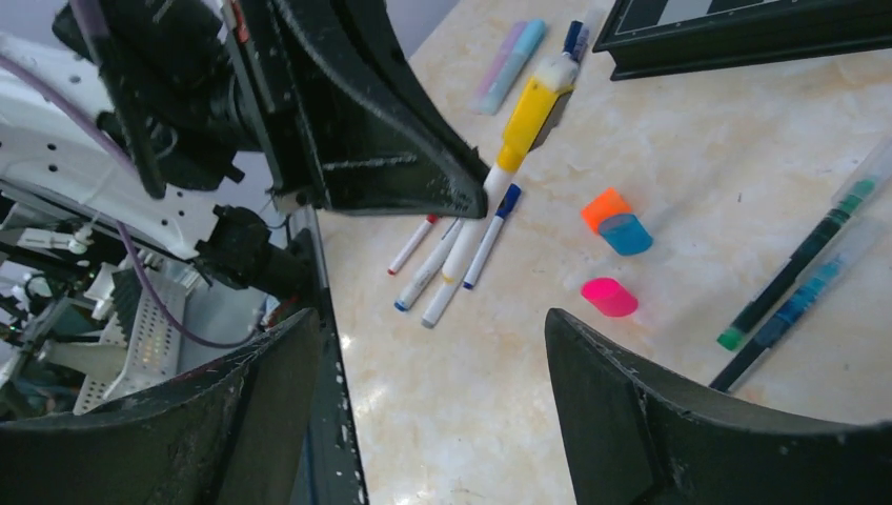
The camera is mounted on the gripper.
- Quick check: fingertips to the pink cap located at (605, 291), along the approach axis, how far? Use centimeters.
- 8.5 cm.
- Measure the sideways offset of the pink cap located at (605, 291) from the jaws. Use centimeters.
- Right by 10.4 cm.
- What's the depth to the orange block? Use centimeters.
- 33.3 cm.
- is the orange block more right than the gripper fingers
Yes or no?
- Yes.
